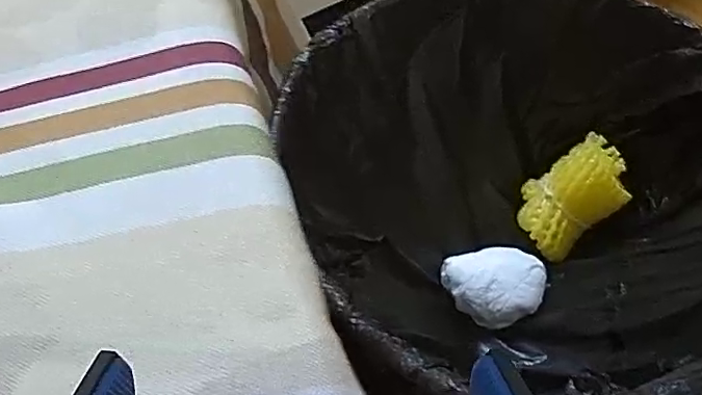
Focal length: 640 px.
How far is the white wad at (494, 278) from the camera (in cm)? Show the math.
Physical size ≈ 4.4 cm
Opposite edges: (494, 247), (494, 328)
Size in the image = 328 - 247 = 81 px
Distance from the camera = focal length × physical size / size in the image = 640 × 4.4 / 81 = 34.8 cm
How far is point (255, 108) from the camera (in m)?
0.19
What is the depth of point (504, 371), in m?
0.11
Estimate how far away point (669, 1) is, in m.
1.29
